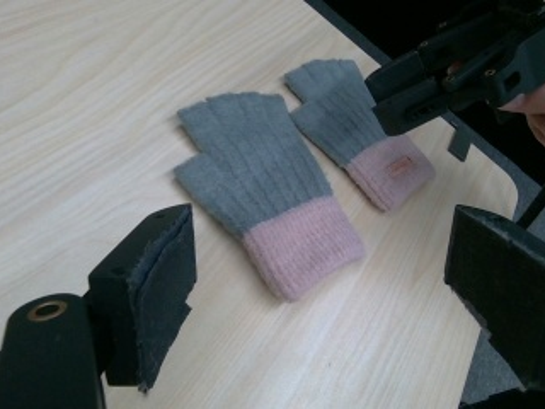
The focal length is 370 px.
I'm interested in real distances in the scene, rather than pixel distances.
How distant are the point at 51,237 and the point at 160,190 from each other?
6.7 centimetres

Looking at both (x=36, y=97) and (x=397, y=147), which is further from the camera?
(x=397, y=147)

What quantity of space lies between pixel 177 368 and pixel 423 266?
0.647 feet

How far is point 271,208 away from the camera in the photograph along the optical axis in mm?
249

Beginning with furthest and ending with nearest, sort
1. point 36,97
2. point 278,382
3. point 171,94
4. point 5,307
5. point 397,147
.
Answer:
point 397,147 → point 171,94 → point 36,97 → point 278,382 → point 5,307

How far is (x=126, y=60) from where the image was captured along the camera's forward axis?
0.283 meters

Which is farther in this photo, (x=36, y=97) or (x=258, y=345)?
(x=36, y=97)

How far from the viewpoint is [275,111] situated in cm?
29.8

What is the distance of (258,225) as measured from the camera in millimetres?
236

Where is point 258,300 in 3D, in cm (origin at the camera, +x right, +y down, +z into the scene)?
(-0.9, 6.1, 23.3)

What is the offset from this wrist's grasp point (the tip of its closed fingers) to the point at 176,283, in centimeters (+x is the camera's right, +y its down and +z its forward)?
(-3.8, 1.2, -2.3)

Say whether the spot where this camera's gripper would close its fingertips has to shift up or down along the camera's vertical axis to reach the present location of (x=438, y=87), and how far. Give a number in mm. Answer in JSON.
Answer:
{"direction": "up", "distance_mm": 76}

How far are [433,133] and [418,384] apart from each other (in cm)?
24.3

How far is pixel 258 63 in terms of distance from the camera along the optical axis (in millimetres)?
330

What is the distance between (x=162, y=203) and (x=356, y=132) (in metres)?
0.172

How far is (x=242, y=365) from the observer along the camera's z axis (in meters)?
0.213

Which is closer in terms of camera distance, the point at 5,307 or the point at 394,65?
the point at 5,307

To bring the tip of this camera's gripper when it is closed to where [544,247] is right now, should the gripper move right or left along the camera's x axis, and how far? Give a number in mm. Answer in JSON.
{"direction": "right", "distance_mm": 40}

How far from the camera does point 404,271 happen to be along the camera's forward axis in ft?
0.924

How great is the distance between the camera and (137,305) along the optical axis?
70 mm

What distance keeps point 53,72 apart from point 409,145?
282 mm

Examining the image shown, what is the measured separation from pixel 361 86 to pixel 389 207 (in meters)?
0.131

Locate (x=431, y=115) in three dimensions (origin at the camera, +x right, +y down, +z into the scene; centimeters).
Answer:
(9.8, -5.5, 22.3)

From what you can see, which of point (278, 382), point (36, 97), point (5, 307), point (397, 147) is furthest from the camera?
point (397, 147)

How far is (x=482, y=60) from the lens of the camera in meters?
0.195

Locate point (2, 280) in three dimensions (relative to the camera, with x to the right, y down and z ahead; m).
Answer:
(-0.138, 0.039, 0.195)

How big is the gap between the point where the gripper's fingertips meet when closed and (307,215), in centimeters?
14.1
